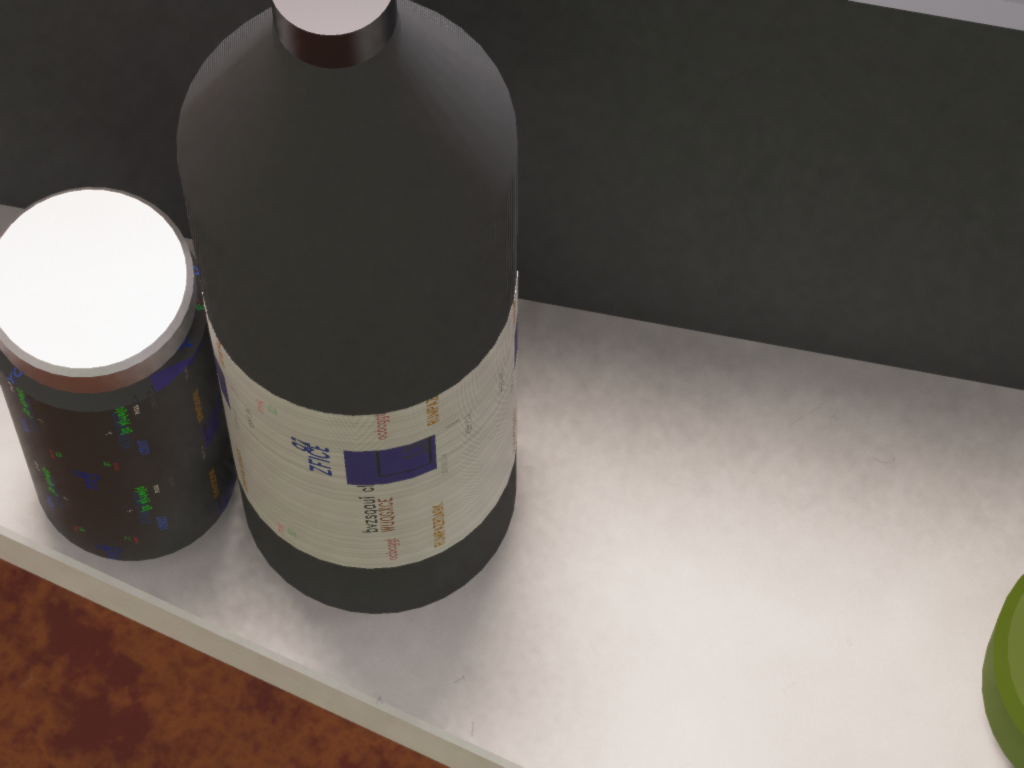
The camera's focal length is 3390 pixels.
### Identify the one closer to the camera: point (72, 117) or the bottle at (360, 292).
The bottle at (360, 292).

### Identify the one closer to the camera: point (303, 412) or point (16, 593).
Point (303, 412).

### Report the depth value at the jar at (112, 374).
94.9 cm.

### How far off is point (180, 333) from whoever took this picture?
95.8 cm.

### I want to know how far point (243, 328) is from the camera.
90.1 cm.

### Estimate the distance from the camera to point (644, 115).
98.5 cm.

